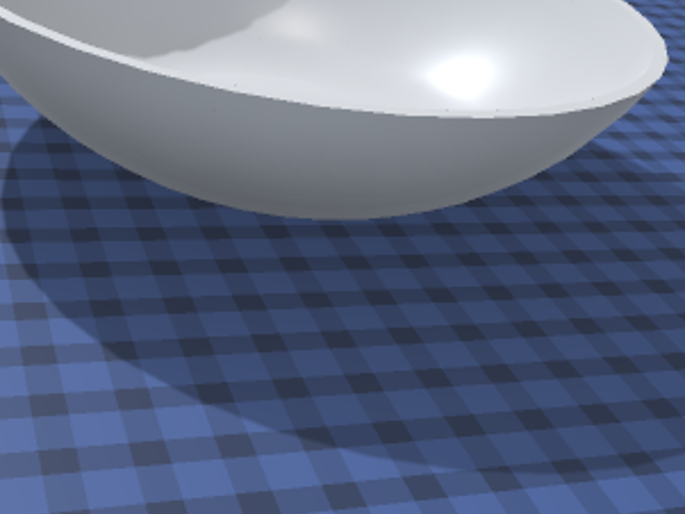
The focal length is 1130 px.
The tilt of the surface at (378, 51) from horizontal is 37 deg.
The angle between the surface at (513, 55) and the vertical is 42 deg.
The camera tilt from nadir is 61 deg.
